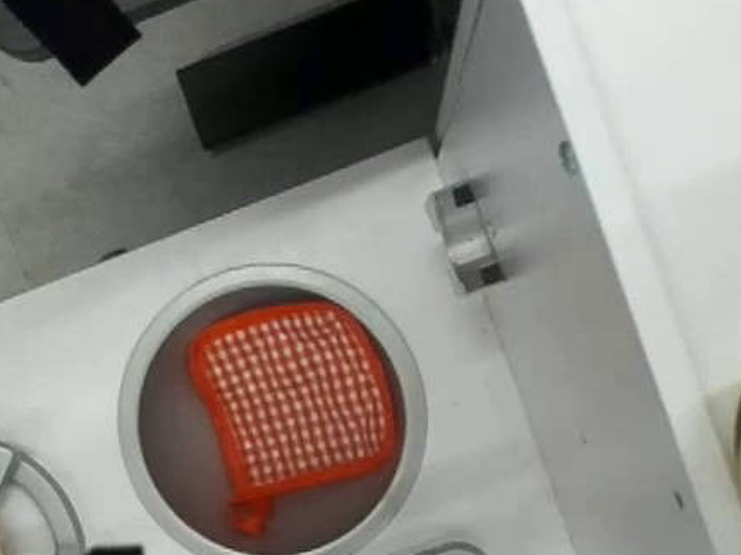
Edge to edge, the pot holder seen at (289, 365) spans 10.3 cm.
